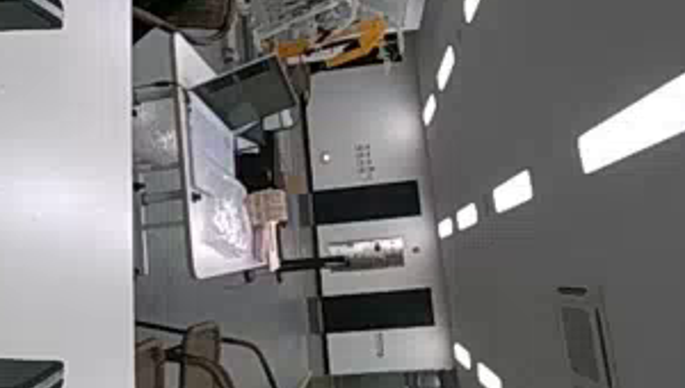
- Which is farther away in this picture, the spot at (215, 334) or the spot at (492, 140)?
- the spot at (492, 140)
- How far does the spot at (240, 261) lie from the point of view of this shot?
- 1.51 m
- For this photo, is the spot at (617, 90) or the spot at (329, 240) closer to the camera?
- the spot at (617, 90)
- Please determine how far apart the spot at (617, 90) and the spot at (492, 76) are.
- 2.64 m
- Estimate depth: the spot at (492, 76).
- 5.73 m
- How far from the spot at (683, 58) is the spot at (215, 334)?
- 2.56 m
